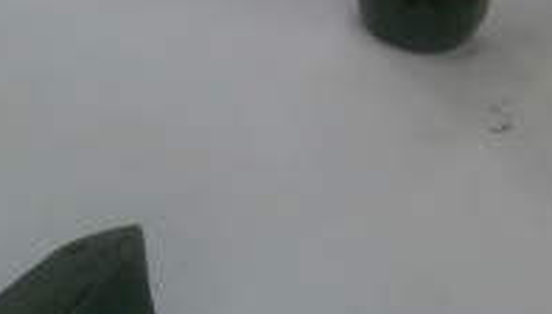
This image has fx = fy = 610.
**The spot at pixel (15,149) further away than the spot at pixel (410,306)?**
yes

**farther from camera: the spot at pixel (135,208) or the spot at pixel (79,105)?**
the spot at pixel (79,105)

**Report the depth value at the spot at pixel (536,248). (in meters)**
0.200 meters

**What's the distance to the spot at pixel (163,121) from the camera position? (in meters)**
0.237 meters

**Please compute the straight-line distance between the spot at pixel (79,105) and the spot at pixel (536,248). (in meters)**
0.175 meters

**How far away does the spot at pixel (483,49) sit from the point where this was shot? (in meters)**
0.308 meters

